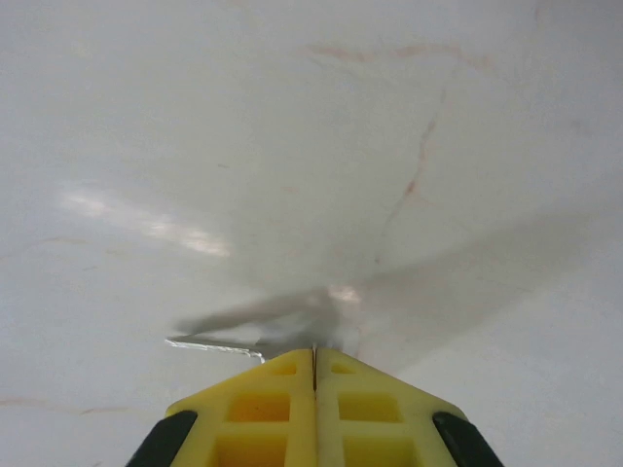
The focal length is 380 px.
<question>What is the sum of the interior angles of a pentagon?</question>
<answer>540 degrees.</answer>
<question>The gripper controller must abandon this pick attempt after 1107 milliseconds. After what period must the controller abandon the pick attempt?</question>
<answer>1107 milliseconds.</answer>
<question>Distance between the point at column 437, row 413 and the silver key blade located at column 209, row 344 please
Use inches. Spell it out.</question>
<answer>three inches</answer>
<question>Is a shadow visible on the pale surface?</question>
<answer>Yes, it is.</answer>
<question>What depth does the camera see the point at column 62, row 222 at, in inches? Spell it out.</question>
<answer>four inches</answer>
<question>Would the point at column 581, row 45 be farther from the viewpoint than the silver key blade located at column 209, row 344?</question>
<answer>no</answer>
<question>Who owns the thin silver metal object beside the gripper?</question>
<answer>Cannot be determined from the photo.</answer>
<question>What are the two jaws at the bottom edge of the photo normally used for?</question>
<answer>Grasping and holding objects.</answer>
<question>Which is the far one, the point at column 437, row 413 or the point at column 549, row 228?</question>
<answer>the point at column 549, row 228</answer>
